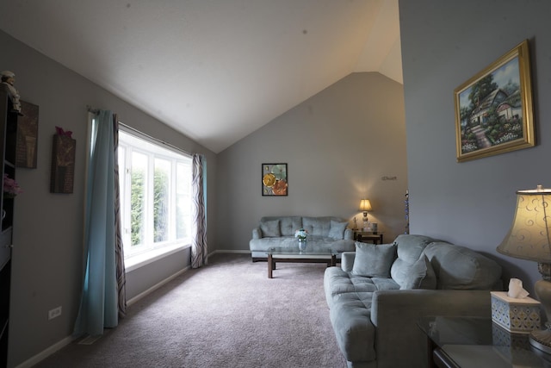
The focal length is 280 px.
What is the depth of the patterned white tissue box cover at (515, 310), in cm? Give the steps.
Edges: (491, 312), (540, 312)
True size ~ 23.0 cm
Size in pixels = 540 - 491 = 49 px
Distance from the camera = focal length * true size / size in pixels = 280 * 23.0 / 49 = 131.4 cm
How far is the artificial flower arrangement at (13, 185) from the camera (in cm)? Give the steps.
Edges: (7, 174), (7, 197)
True size ~ 12.0 cm
Size in pixels = 197 - 174 = 23 px
Distance from the camera = focal length * true size / size in pixels = 280 * 12.0 / 23 = 146.1 cm
